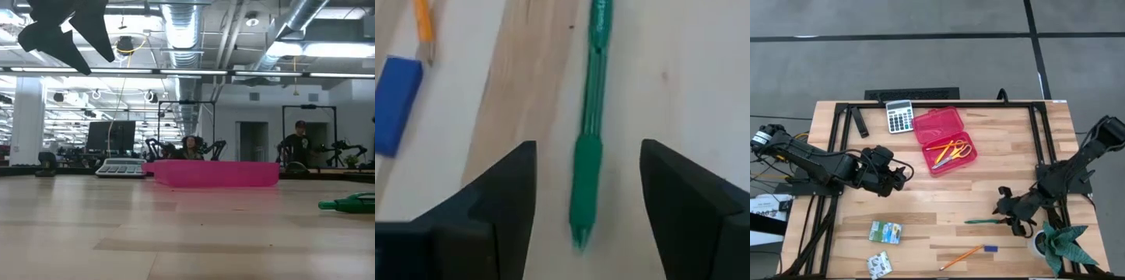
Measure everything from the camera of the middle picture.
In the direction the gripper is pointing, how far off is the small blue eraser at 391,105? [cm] around 5.5 cm
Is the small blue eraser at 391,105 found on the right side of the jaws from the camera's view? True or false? false
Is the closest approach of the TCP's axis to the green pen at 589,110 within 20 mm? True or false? true
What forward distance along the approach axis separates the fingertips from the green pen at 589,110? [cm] around 3.9 cm
